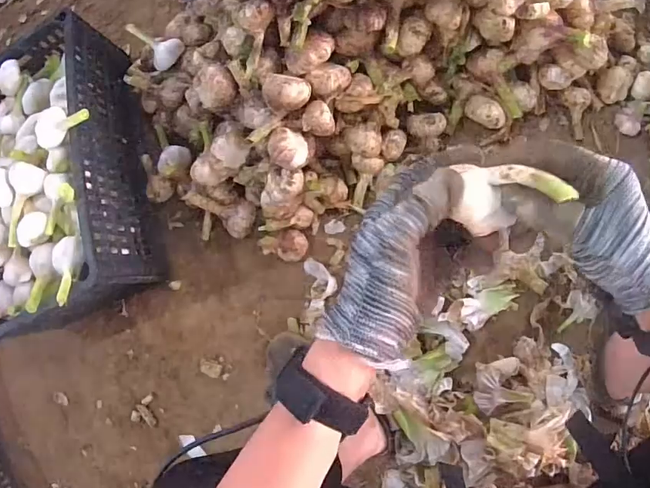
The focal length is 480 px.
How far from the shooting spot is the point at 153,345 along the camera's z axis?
783 mm

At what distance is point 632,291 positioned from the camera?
0.25m

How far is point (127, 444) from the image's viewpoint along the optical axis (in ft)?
2.55

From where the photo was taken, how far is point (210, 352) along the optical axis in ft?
2.51

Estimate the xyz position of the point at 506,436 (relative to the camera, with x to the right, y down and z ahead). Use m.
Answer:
(0.260, 0.277, 0.610)

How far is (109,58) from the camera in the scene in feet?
2.50

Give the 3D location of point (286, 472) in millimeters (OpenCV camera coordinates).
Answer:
(-27, 135, 262)

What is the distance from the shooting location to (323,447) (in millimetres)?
277

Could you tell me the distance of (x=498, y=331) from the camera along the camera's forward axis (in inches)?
27.34

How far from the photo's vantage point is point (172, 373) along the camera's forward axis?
0.77m

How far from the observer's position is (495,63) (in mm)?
614

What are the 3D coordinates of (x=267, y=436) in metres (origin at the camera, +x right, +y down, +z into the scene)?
(-0.038, 0.112, 0.265)
